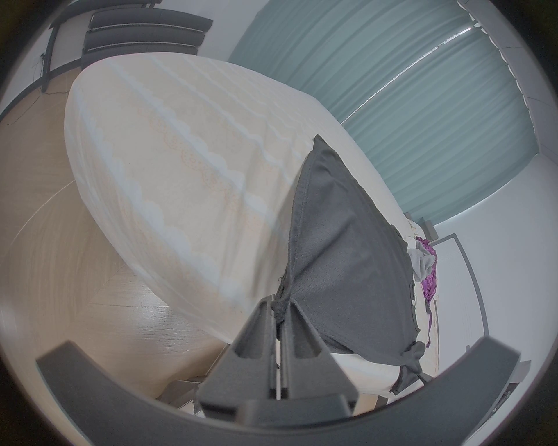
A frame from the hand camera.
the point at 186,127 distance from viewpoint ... 12.9 centimeters
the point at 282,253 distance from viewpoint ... 14.5 centimeters
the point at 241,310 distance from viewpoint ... 11.1 centimeters
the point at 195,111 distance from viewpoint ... 14.5 centimeters
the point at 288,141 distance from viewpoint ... 25.1 centimeters
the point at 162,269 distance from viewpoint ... 10.8 centimeters
